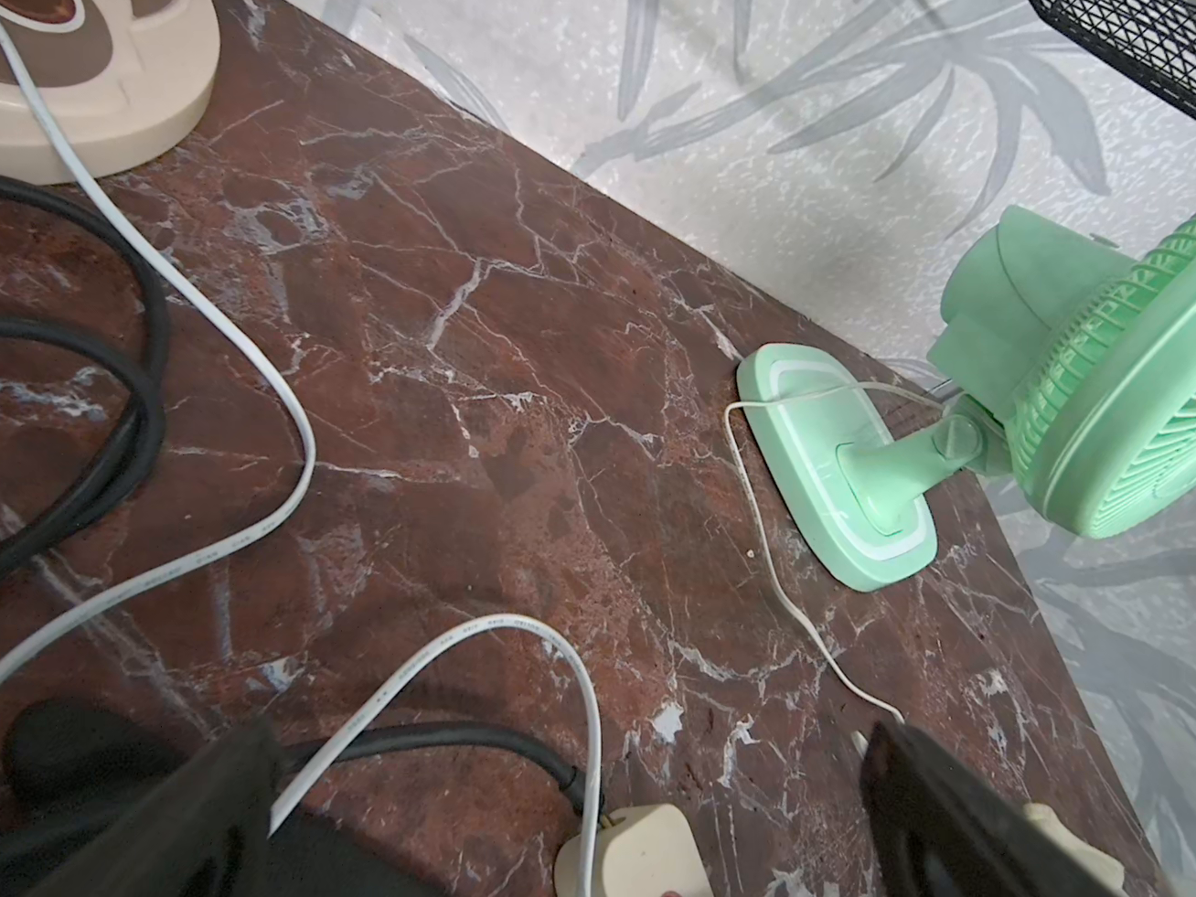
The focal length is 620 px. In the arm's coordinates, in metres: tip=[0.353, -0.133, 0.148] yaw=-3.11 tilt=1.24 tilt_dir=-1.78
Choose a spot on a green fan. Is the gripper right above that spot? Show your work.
Green fan: at (1125, 368)
Where the gripper would land: (312, 849)
Error right in the picture ≈ 0.271 m
Error up in the picture ≈ 0.176 m
Picture right, in the arm's axes = (cos(yaw), sin(yaw)) = (cos(-3.11), sin(-3.11)) = (-1.000, -0.032)
Picture up, in the arm's axes = (-sin(yaw), cos(yaw)) = (0.032, -1.000)
Move = error right · picture right + error up · picture up = 0.271 · (-1.000, -0.032) + 0.176 · (0.032, -1.000) = (-0.265, -0.185) m
Target = tip + move = (0.353, -0.133) + (-0.265, -0.185) = (0.088, -0.318) m
Length of the move = √((-0.265)² + (-0.185)²) = 0.323 m
Lined up (within 0.02 m)? 0.323 ≥ 0.02, so no
